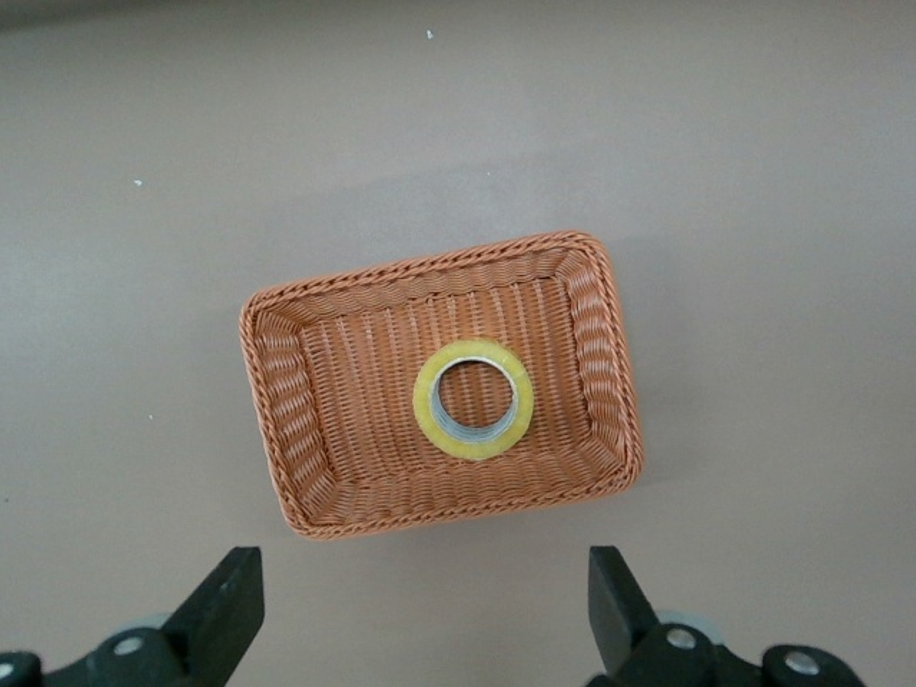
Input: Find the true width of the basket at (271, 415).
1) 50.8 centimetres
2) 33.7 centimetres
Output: 2
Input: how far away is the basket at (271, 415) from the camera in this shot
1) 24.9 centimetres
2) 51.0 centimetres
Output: 2
